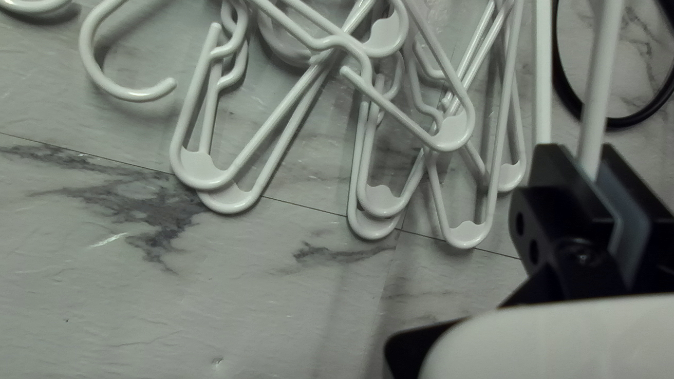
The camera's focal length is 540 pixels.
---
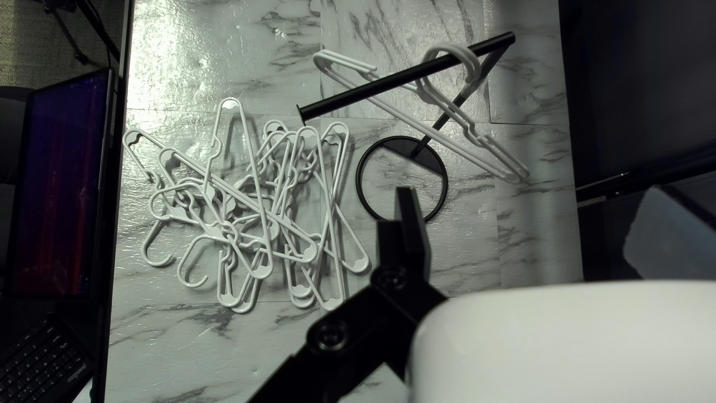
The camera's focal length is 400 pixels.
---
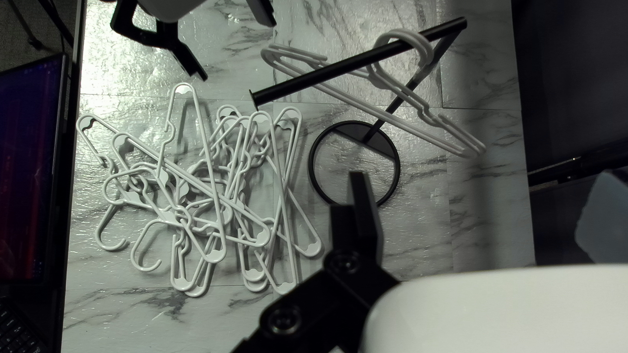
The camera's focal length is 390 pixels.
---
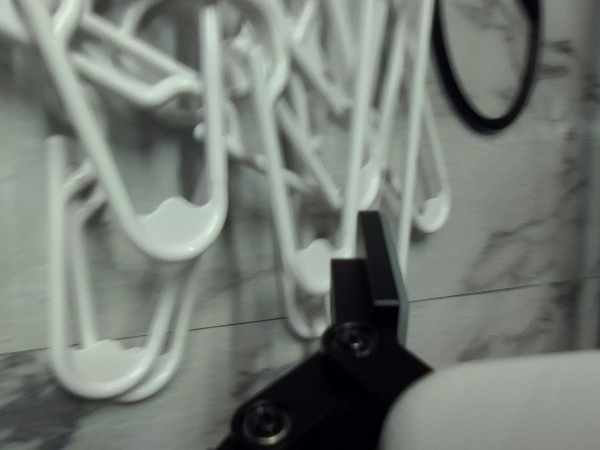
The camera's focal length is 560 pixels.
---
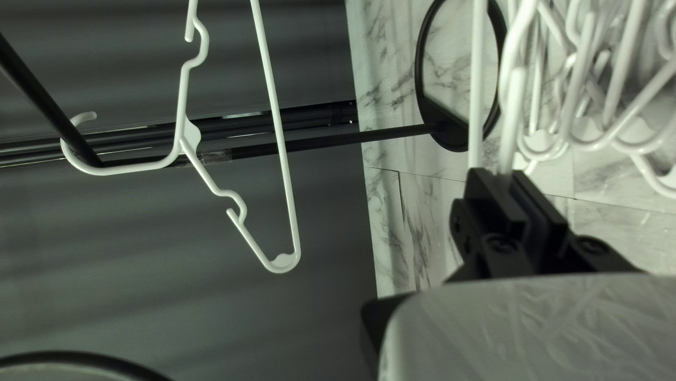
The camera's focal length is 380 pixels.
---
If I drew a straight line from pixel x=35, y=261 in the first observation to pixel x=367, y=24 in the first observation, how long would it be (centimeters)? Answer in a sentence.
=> Pixel x=367, y=24 in the first observation lies at a distance from pixel x=35, y=261 in the first observation of about 22.1 centimetres.
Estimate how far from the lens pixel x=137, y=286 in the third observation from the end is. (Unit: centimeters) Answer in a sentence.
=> Pixel x=137, y=286 in the third observation from the end is at a depth of 59.5 centimetres.
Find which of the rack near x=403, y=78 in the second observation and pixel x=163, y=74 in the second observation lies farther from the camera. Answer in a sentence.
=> Of the rack near x=403, y=78 in the second observation and pixel x=163, y=74 in the second observation, the one with the larger depth is pixel x=163, y=74 in the second observation.
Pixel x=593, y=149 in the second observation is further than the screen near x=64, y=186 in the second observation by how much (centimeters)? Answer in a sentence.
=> Relative to the screen near x=64, y=186 in the second observation, pixel x=593, y=149 in the second observation is further back by 22.2 centimetres.
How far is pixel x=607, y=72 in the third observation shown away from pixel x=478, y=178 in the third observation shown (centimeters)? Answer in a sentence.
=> The estimated distance from pixel x=478, y=178 in the third observation shown to pixel x=607, y=72 in the third observation shown is 28.9 centimetres.
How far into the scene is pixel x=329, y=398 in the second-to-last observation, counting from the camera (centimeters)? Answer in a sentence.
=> Pixel x=329, y=398 in the second-to-last observation lies at roughly 9.7 centimetres from the camera.
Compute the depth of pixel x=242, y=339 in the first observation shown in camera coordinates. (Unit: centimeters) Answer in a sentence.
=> The camera depth at pixel x=242, y=339 in the first observation shown is 32.8 centimetres.
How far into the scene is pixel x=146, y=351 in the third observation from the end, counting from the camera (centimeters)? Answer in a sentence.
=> The estimated depth of pixel x=146, y=351 in the third observation from the end from the camera is 58.0 centimetres.
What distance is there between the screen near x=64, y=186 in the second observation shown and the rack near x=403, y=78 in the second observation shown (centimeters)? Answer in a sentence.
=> As the crow flies, the screen near x=64, y=186 in the second observation shown to the rack near x=403, y=78 in the second observation shown is 57.8 centimetres.
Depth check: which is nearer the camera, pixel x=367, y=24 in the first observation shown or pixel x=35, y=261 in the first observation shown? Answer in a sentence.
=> Depth-wise, of pixel x=367, y=24 in the first observation shown and pixel x=35, y=261 in the first observation shown, the nearer is pixel x=35, y=261 in the first observation shown.
